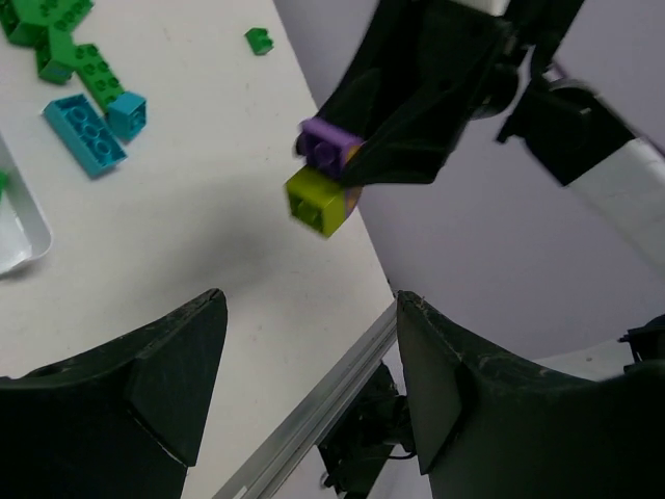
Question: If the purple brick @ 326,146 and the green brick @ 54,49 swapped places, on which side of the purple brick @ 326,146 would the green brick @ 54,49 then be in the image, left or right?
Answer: right

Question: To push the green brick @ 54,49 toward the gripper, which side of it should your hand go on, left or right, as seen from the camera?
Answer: left

